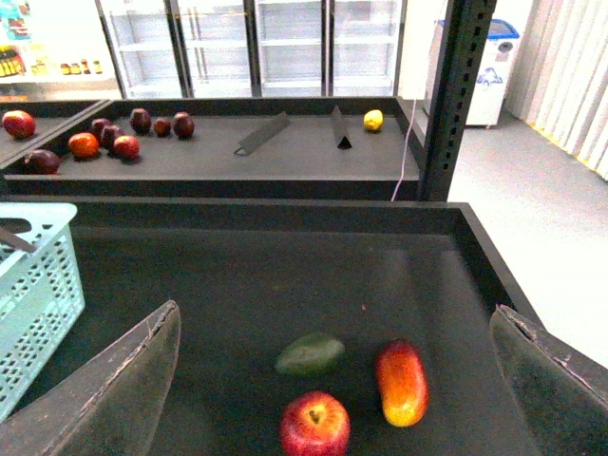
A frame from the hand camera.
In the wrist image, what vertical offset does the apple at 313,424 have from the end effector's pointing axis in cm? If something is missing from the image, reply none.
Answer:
down by 31.9 cm
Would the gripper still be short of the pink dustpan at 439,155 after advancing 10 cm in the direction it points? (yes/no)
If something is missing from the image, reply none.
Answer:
none
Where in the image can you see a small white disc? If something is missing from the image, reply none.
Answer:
none
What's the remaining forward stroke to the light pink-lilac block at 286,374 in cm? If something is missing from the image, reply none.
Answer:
none
